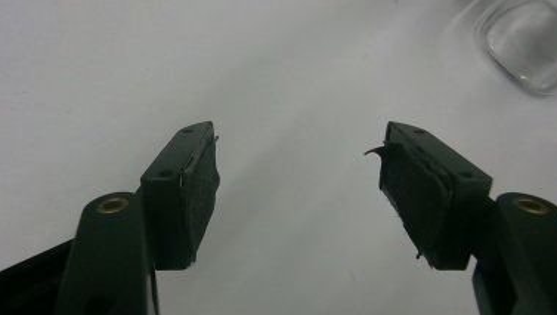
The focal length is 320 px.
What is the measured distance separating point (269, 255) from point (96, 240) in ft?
0.447

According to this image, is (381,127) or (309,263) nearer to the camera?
(309,263)

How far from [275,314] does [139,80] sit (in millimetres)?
167

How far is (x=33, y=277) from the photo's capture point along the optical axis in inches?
2.60

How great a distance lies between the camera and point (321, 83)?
217 millimetres

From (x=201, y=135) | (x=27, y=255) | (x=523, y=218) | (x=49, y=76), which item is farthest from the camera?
(x=49, y=76)

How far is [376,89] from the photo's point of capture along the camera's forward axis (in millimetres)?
219

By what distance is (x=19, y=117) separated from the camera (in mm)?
196

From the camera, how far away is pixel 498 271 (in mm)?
68

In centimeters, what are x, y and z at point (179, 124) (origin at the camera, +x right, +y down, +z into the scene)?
(-6.3, -2.1, 20.3)

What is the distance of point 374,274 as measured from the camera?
19.2 centimetres

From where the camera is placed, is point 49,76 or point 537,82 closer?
point 49,76

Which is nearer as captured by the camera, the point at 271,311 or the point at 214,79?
the point at 271,311

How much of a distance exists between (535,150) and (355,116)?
12.7 centimetres

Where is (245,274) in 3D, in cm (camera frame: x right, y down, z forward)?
(-1.9, 6.7, 18.6)

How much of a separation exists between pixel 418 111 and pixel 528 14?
4.85 inches

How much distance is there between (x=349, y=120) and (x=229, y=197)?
92 mm

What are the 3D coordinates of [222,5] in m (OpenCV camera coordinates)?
(-0.040, -0.108, 0.224)

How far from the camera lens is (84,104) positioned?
201 millimetres

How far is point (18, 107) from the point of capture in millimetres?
197

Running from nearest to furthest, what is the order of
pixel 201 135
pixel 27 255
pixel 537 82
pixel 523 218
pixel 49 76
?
pixel 523 218
pixel 201 135
pixel 27 255
pixel 49 76
pixel 537 82

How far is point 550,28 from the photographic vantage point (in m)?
0.239

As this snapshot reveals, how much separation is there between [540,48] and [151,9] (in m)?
0.283
